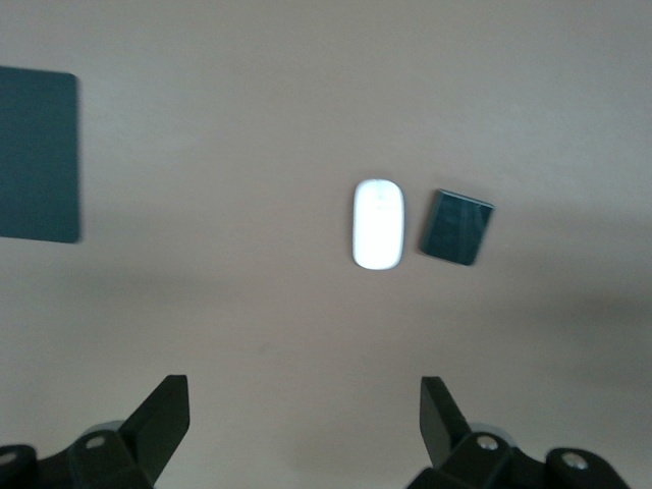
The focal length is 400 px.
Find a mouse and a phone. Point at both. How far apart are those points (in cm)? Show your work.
Mouse: at (379, 223), depth ≈ 48.7 cm
Phone: at (456, 227), depth ≈ 49.7 cm
Difference in the image plane ≈ 9.9 cm
Depth difference = 49.7 − 48.7 = 1.0 cm
Distance = √(difference in the image plane² + depth difference²) = √(9.9² + 1.0²) = 10.0 cm
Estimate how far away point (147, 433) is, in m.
0.117
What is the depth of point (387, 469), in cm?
57.0
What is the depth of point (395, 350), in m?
0.537
